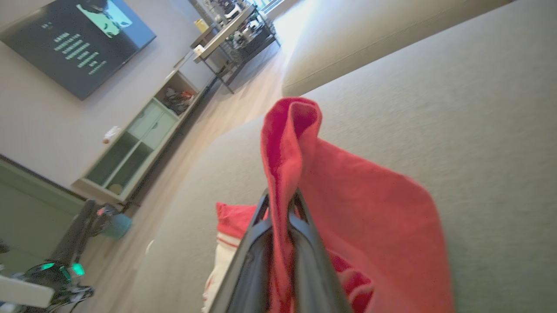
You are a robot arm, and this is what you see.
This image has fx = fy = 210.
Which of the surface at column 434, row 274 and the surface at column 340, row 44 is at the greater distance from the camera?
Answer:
surface at column 340, row 44
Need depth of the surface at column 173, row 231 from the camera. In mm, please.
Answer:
474
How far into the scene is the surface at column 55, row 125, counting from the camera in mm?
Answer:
1714
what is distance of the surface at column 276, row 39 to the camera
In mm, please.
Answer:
2294
